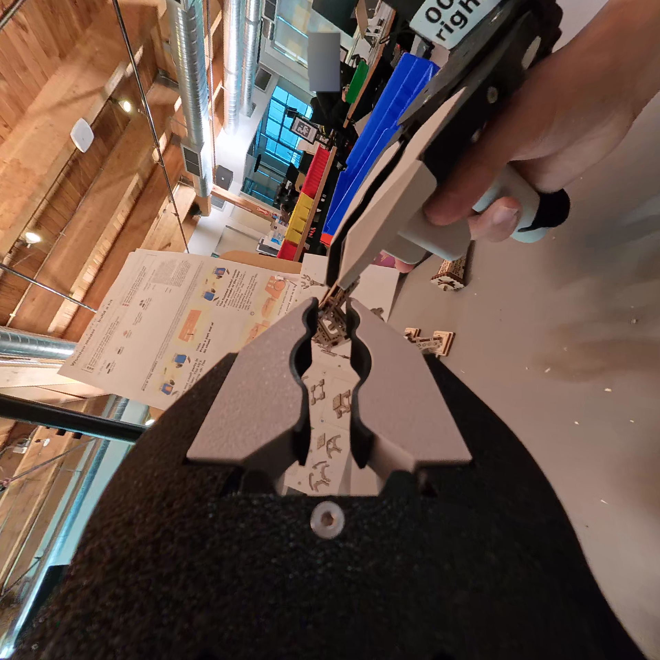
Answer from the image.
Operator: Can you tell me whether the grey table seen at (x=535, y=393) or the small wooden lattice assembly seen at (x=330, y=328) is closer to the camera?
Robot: The small wooden lattice assembly.
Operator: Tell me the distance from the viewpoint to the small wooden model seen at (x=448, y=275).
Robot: 28 cm.
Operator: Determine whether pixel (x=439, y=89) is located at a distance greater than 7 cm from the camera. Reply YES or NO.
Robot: YES.
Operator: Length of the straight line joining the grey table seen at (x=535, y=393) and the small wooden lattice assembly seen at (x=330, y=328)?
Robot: 15 cm.
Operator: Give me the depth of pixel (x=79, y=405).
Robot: 449 cm.
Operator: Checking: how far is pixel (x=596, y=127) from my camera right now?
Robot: 14 cm.
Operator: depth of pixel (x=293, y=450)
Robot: 7 cm.
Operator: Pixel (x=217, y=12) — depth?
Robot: 461 cm.
